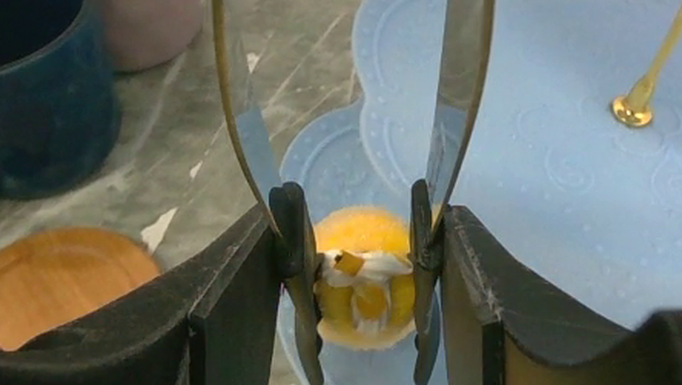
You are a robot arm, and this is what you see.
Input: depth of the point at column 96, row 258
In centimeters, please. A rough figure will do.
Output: 30
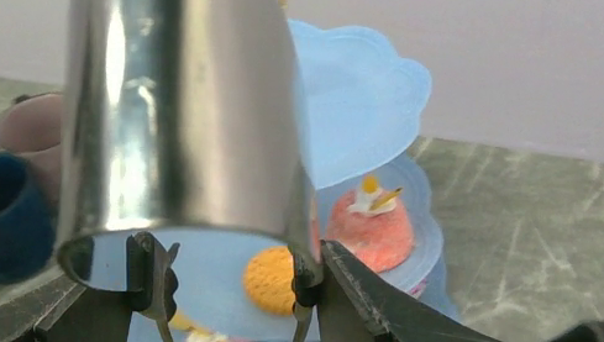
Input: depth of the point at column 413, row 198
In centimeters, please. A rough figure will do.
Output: 36
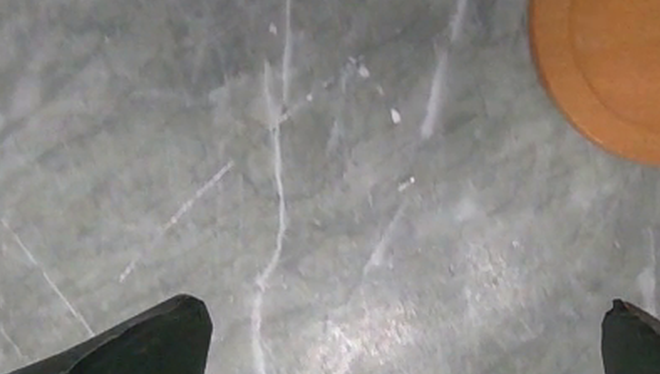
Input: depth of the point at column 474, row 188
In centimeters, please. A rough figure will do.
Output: 22
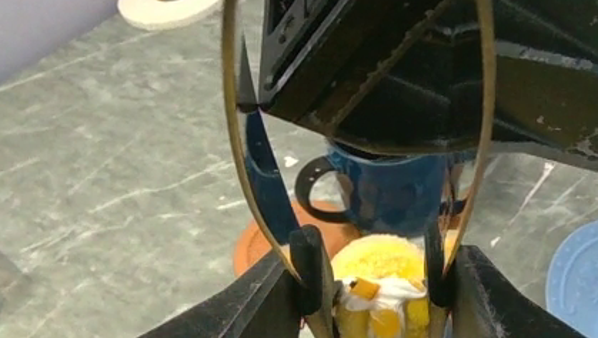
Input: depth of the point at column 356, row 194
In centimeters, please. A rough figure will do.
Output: 42
